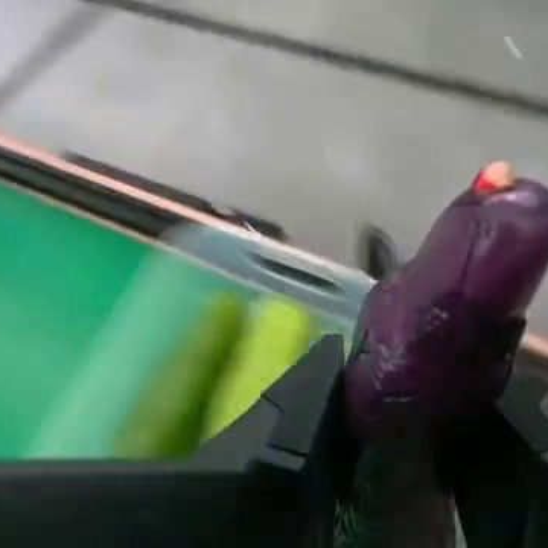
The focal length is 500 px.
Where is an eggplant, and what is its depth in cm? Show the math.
Pixel: (430, 363)
Edges: (355, 331), (506, 384)
Apparent size = √((506 − 355)² + (384 − 331)²) = 160 px
True size ≈ 2.4 cm
Depth = focal length × true size / apparent size = 500 × 2.4 / 160 = 7.5 cm
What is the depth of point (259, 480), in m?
0.04
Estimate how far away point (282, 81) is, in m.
1.67
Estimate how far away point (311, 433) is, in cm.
6.4
